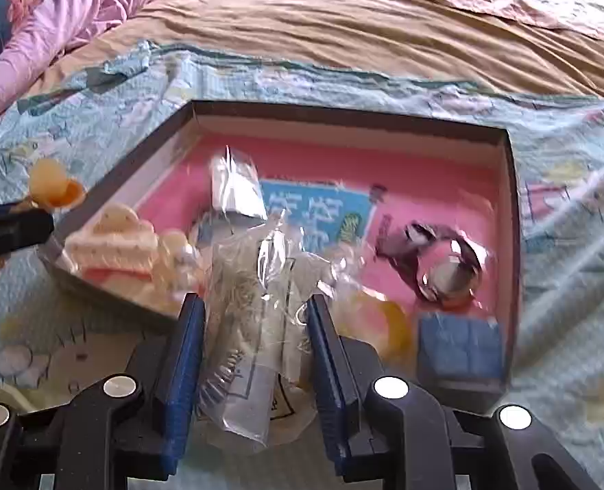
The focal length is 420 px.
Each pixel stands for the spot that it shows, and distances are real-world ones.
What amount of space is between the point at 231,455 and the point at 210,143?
29.5cm

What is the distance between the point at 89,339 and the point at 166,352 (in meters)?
0.191

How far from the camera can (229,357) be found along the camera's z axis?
0.108 meters

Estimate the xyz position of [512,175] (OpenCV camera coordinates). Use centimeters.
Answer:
(15.0, -4.5, 26.8)

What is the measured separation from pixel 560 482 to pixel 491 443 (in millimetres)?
17

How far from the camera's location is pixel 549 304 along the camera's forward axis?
226 mm

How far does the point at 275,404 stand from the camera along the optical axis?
0.106 m

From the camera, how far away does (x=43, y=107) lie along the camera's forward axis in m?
0.525

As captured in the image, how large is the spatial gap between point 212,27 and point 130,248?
1.928 feet

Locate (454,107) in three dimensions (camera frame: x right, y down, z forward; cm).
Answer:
(15.8, -13.4, 39.0)

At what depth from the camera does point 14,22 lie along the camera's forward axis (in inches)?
20.59

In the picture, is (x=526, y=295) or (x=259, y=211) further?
(x=259, y=211)

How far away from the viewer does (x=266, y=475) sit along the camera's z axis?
184 millimetres

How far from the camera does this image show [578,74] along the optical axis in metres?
0.429

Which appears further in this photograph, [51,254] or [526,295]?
[51,254]

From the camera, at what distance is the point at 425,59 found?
495mm

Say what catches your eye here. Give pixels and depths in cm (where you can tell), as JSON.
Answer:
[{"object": "watch", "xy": [447, 271], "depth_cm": 25.2}, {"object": "clear plastic packet", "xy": [251, 343]}]

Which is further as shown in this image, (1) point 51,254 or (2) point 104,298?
(1) point 51,254
